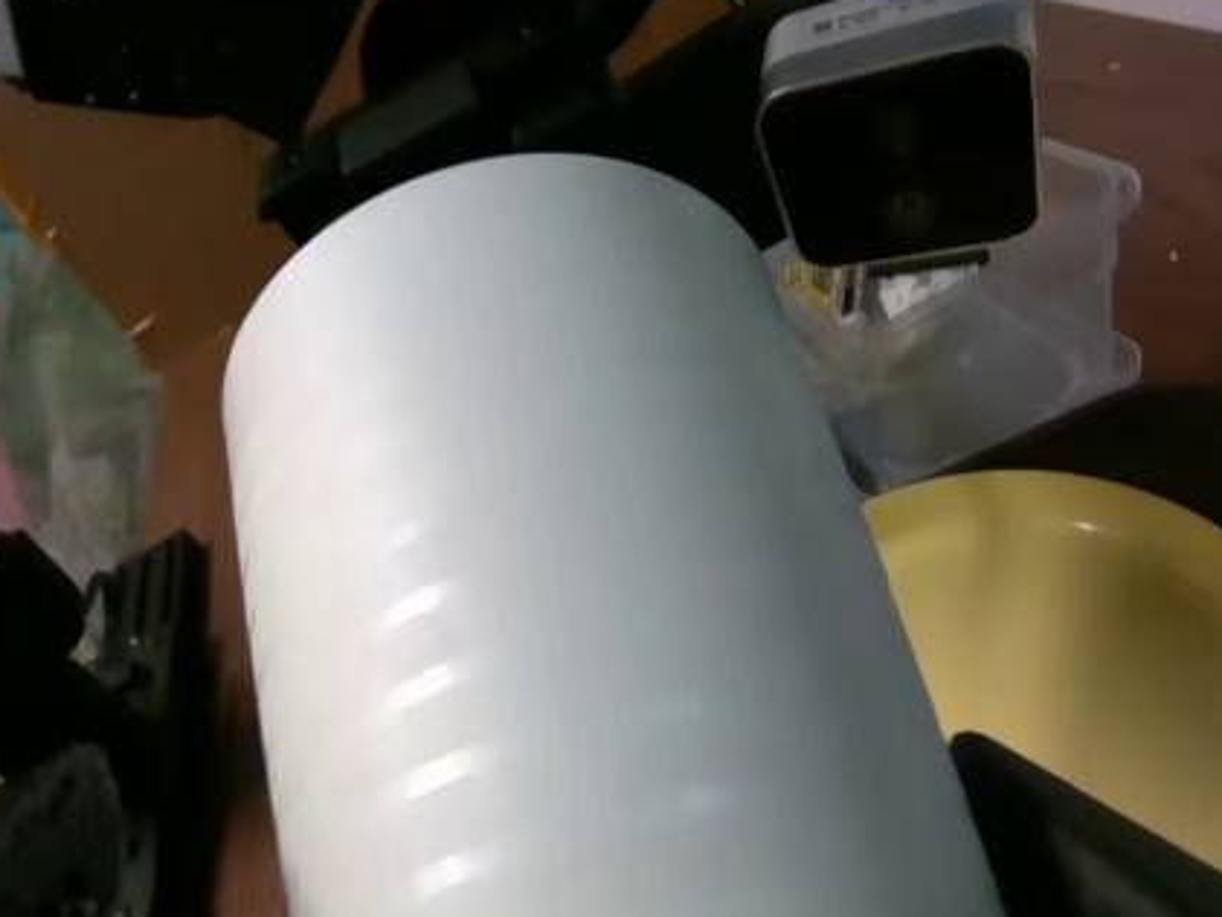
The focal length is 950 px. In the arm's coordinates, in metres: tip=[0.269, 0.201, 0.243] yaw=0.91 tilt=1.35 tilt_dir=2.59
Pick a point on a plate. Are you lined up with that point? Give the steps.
Plate: pixel (1113, 636)
Spot straight below the gripper: (506, 823)
Offset right in the picture ≈ 0.123 m
Offset up in the picture ≈ 0.176 m
Picture right, in the arm's axes = (cos(yaw), sin(yaw)) = (cos(0.91), sin(0.91)) = (0.614, 0.790)
Picture up, in the arm's axes = (-sin(yaw), cos(yaw)) = (-0.790, 0.614)
Move = offset right · picture right + offset up · picture up = 0.123 · (0.614, 0.790) + 0.176 · (-0.790, 0.614) = (-0.064, 0.205) m
New position = tip + move = (0.269, 0.201) + (-0.064, 0.205) = (0.205, 0.406) m
Distance to move = √((-0.064)² + 0.205²) = 0.215 m
Lined up (within 0.02 m)? 0.215 ≥ 0.02, so no
